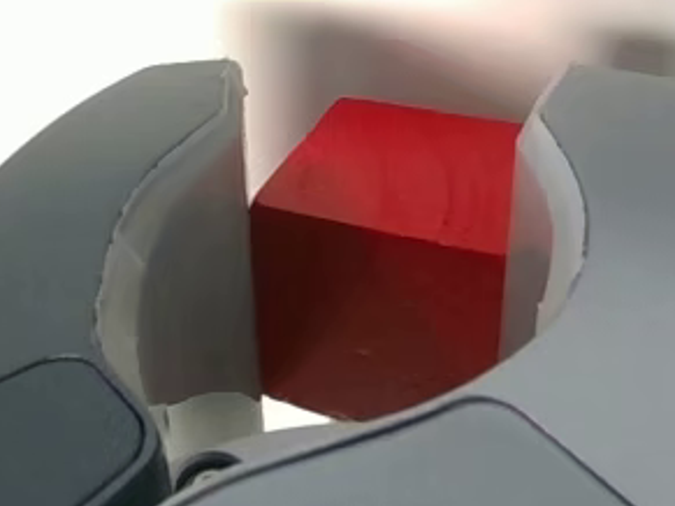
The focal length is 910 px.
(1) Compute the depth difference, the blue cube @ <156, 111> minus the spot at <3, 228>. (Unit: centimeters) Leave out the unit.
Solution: Not in this picture
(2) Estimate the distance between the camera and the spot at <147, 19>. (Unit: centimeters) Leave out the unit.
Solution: 17.8
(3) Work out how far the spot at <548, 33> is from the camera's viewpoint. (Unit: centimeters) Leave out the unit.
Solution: 15.4
